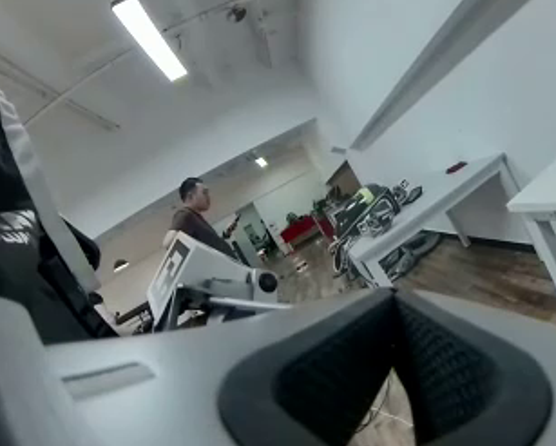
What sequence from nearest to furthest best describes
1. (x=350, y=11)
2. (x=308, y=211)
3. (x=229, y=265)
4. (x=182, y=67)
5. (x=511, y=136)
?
(x=229, y=265) < (x=511, y=136) < (x=350, y=11) < (x=182, y=67) < (x=308, y=211)

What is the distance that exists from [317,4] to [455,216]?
88.58 inches

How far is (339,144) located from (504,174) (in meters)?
2.505

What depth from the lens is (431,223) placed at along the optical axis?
2.446 meters

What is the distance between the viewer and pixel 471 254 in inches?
69.83

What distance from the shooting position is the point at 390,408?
122.3 cm

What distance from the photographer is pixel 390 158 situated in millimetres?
2527

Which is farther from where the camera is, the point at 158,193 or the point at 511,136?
the point at 158,193

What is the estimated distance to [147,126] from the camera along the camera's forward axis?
3.739m

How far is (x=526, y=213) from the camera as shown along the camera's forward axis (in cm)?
51.2

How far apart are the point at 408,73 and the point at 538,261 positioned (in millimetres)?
1429

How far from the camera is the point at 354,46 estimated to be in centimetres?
173.8

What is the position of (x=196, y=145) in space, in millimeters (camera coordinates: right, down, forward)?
(-1102, -956, 3703)

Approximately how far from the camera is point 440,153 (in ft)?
5.351

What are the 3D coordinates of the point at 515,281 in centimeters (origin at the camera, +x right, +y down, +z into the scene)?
(128.8, 42.8, 118.6)

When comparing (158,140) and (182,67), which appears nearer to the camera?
(182,67)

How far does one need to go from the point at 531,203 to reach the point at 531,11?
0.788 metres

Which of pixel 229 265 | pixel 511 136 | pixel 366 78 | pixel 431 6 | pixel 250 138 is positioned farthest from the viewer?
pixel 250 138

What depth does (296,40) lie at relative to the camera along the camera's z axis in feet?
10.125

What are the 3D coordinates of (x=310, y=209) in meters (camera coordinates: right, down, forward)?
(0.616, -0.255, 5.438)

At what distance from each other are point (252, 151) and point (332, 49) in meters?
1.846

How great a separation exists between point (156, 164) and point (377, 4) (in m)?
3.371

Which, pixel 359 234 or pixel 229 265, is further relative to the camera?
pixel 359 234
